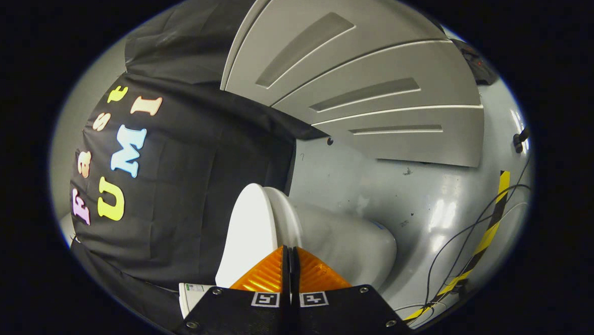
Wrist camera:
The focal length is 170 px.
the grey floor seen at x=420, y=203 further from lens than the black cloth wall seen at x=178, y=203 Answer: no
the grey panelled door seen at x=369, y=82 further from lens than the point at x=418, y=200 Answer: no
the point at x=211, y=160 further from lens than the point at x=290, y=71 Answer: yes
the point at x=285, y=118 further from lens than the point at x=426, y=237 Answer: yes
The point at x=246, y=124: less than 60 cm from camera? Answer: no
